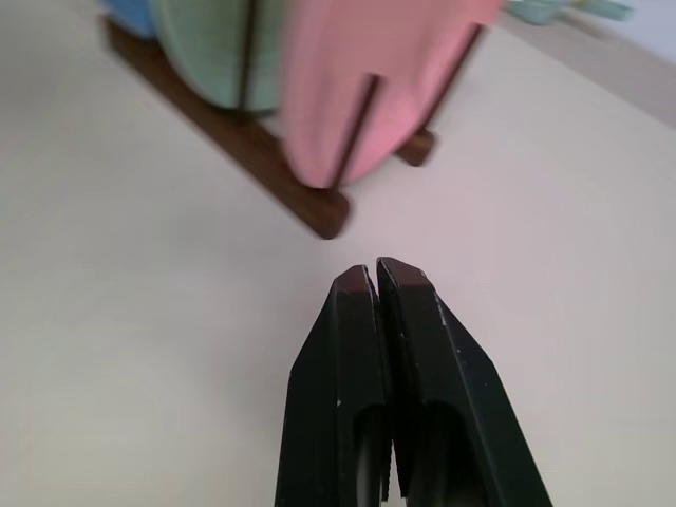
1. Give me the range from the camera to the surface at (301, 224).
0.237 metres from the camera.
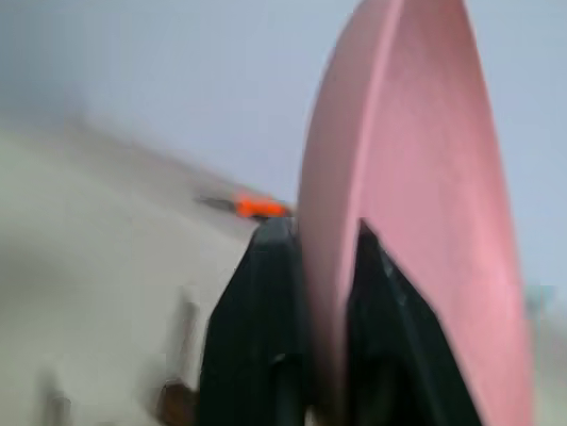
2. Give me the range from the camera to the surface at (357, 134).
0.067 metres from the camera.
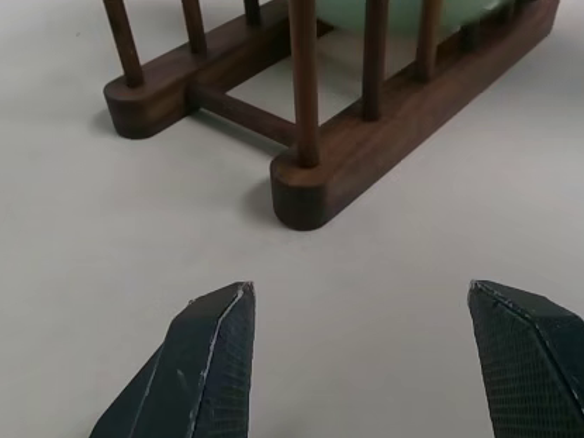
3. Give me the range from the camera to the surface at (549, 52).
0.293 metres from the camera.
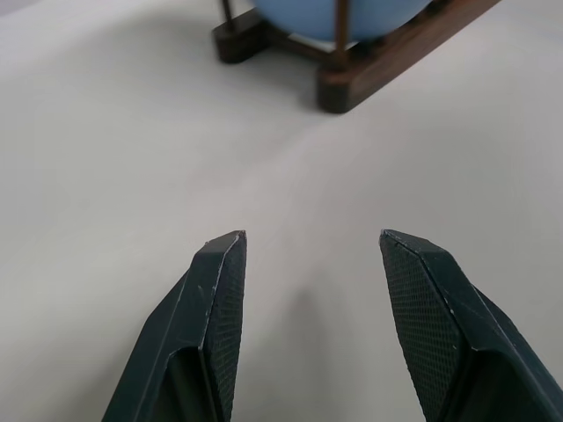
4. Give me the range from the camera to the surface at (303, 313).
0.123 metres from the camera.
